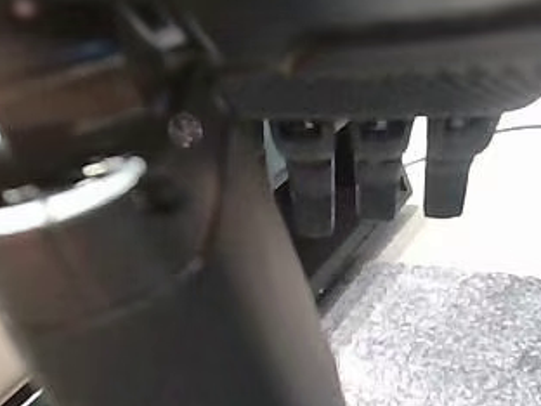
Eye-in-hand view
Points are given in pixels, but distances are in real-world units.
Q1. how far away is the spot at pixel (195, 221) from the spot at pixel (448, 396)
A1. 52.2cm

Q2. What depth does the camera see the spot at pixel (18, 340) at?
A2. 6.8cm

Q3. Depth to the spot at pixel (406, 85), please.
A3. 6.3cm

